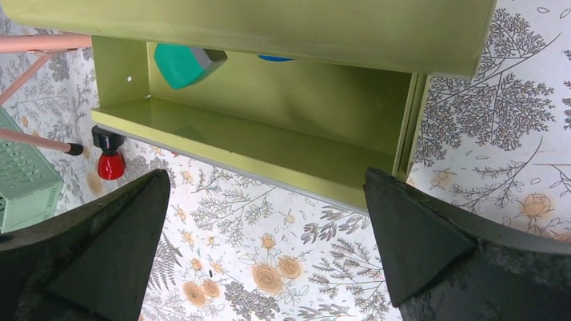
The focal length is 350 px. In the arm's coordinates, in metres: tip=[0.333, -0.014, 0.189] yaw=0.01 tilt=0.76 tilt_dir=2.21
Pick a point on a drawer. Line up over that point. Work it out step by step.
Drawer: at (296, 121)
Where the gripper would land: (343, 122)
Error right in the image ≈ -0.036 m
Error up in the image ≈ -0.005 m
Image right, in the arm's axes = (cos(yaw), sin(yaw)) = (cos(0.01), sin(0.01)) = (1.000, 0.010)
Image up, in the arm's axes = (-sin(yaw), cos(yaw)) = (-0.010, 1.000)
Move = error right × image right + error up × image up = -0.036 × (1.000, 0.010) + (-0.005) × (-0.010, 1.000) = (-0.036, -0.005) m
Target = tip + move = (0.333, -0.014) + (-0.036, -0.005) = (0.297, -0.019) m
Length of the move = √((-0.036)² + (-0.005)²) = 0.036 m
Lined up already (within 0.02 m)? 0.036 ≥ 0.02, so no
